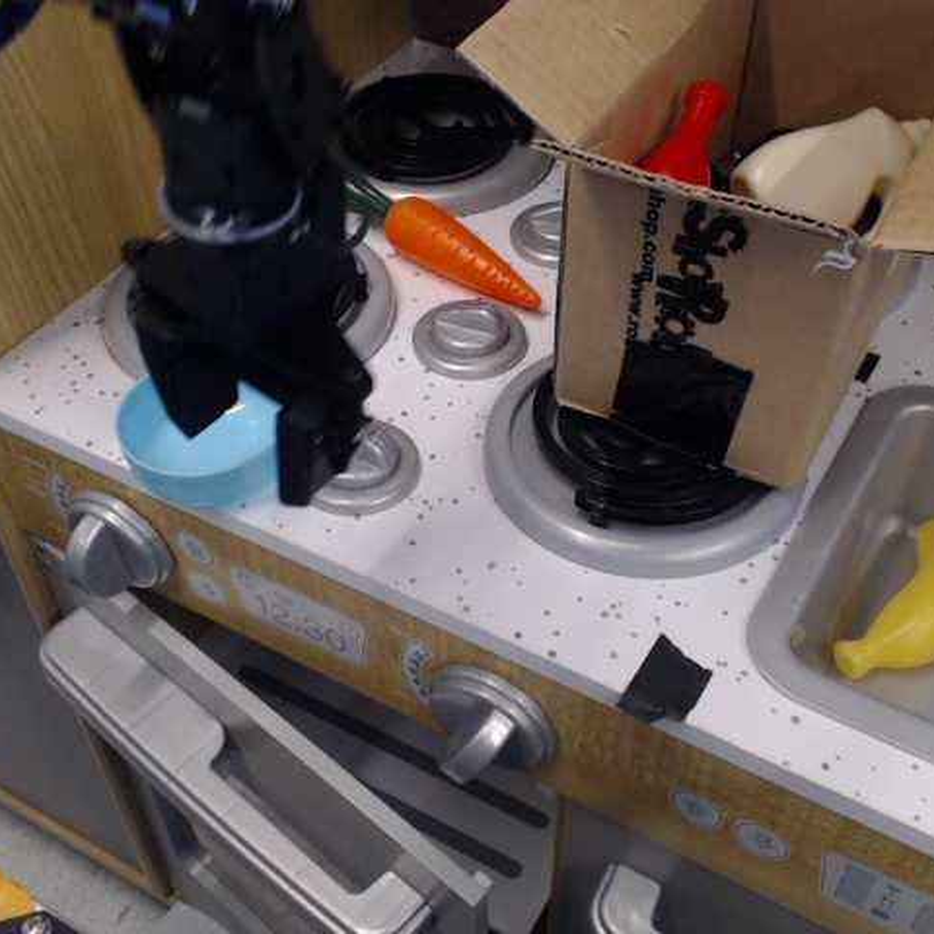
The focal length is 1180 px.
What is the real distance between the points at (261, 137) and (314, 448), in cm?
10.0
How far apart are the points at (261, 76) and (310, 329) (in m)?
0.09
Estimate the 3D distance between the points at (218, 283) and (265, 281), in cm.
1.4
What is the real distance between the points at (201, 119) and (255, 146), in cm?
1.5
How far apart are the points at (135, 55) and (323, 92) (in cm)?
4.9
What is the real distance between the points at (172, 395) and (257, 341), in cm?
6.1
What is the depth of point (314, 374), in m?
0.35
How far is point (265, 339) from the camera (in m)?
0.36
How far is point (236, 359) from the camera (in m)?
0.38
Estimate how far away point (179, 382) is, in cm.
40.5
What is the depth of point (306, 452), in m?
0.37
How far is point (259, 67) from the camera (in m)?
0.29
